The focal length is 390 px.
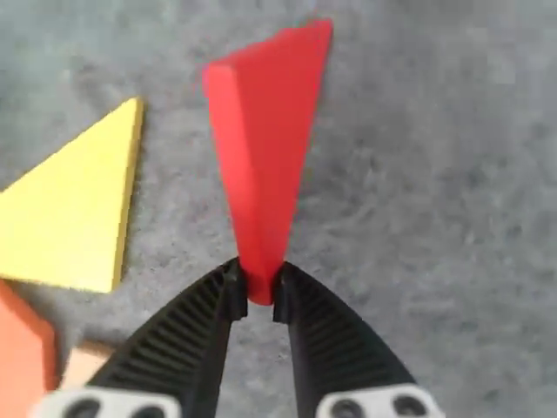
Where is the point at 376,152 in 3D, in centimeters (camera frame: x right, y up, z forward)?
(3.6, 1.8, 13.9)

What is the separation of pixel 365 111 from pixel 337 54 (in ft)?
0.072

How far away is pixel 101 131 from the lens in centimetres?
13.9

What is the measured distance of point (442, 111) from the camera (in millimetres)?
138

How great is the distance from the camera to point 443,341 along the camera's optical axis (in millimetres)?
147

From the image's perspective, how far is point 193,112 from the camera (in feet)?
0.461

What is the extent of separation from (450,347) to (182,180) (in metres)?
0.116

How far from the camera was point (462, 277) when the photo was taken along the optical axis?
14.3 cm

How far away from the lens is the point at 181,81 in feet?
0.458

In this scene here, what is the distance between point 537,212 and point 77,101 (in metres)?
0.168

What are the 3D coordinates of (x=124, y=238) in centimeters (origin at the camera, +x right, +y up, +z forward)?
(-5.6, -1.2, 14.7)

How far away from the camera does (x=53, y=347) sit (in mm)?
150

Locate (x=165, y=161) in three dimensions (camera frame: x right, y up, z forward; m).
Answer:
(-0.039, 0.016, 0.143)

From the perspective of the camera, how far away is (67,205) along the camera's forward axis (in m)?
0.143

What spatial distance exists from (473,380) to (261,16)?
15.3 cm

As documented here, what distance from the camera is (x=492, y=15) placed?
0.437 feet

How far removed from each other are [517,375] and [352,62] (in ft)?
0.425
